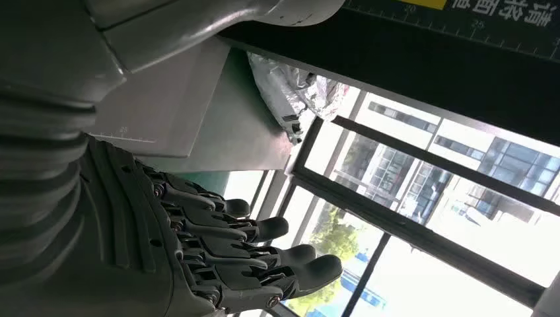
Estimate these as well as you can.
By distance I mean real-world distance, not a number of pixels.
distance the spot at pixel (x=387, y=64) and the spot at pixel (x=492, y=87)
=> The distance is about 2.9 inches.
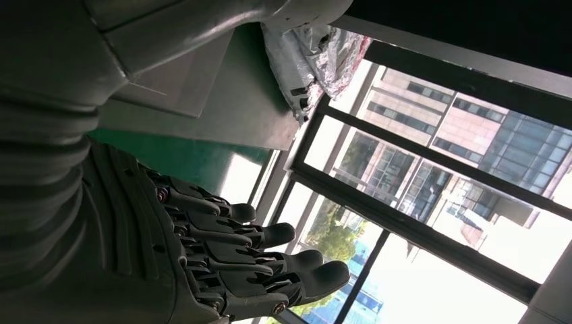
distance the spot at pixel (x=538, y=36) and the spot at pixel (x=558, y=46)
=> The distance is about 0.6 inches.
